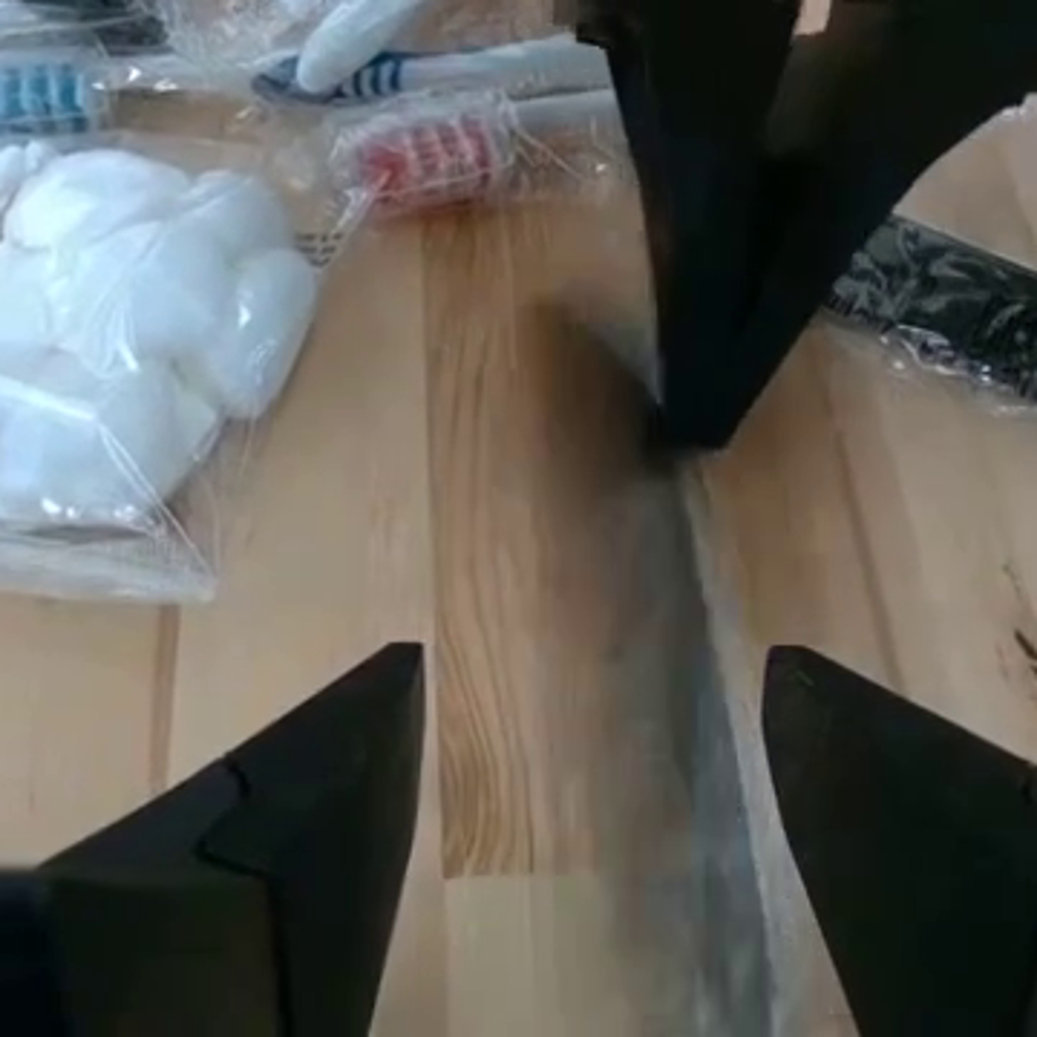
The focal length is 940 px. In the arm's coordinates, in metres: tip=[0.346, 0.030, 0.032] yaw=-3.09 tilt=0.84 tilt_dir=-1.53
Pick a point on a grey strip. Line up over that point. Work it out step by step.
Grey strip: pixel (715, 718)
Where the gripper would land: (570, 772)
Error right in the image: about 0.024 m
Error up in the image: about 0.009 m
Image right, in the arm's axes = (cos(yaw), sin(yaw)) = (cos(-3.09), sin(-3.09)) = (-0.999, -0.052)
Image up, in the arm's axes = (-sin(yaw), cos(yaw)) = (0.052, -0.999)
Move = error right * image right + error up * image up = 0.024 * (-0.999, -0.052) + 0.009 * (0.052, -0.999) = (-0.024, -0.010) m
Target = tip + move = (0.346, 0.030) + (-0.024, -0.010) = (0.322, 0.020) m
Length of the move = sqrt((-0.024)^2 + (-0.010)^2) = 0.026 m
Lined up before moving (within 0.02 m)? 0.026 >= 0.02, so no
